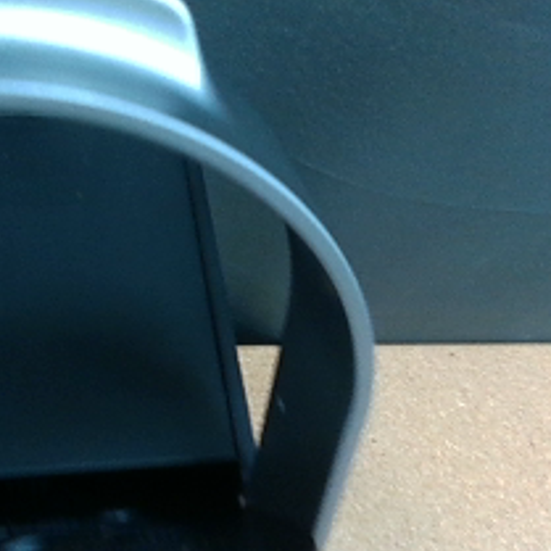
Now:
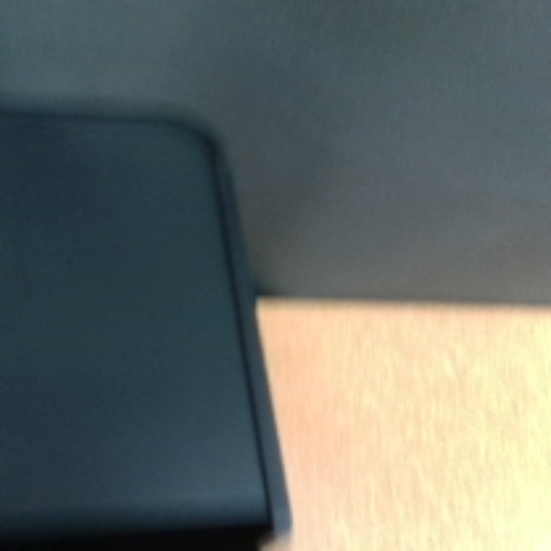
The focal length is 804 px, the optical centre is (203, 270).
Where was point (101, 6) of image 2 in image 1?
hidden
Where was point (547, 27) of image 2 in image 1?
[499, 46]
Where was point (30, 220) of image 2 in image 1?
[23, 209]
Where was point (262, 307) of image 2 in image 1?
[272, 350]
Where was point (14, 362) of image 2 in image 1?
[8, 323]
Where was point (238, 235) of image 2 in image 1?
[212, 219]
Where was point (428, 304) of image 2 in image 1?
[436, 342]
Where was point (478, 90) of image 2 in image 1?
[447, 112]
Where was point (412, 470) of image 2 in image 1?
[429, 504]
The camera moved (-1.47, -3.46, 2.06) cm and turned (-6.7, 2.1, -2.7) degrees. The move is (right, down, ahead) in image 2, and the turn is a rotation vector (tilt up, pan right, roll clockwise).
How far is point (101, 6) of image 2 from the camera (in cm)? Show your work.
Same point in image 1: hidden, so can't triangulate
Depth ≈ 33.0 cm
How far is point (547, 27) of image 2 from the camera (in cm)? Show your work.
Same point in image 1: (499, 46)
Lens distortion: small
Corrected for the turn = (499, 46) rotated by (6.7, -2.1, 2.7) degrees = (490, -41)
Parallax in y = -41 - 27 = -68 px
Pixels from centre = -41 - 270 = -311 px
Depth = (focal length * move down - pixels from centre * move ahead) / parallax = (804 * (-3.46) - (-311) * 2.06) / (-68) = (-2781.84 - (-640.66)) / (-68) = -2141.18 / (-68) = 31.5 cm
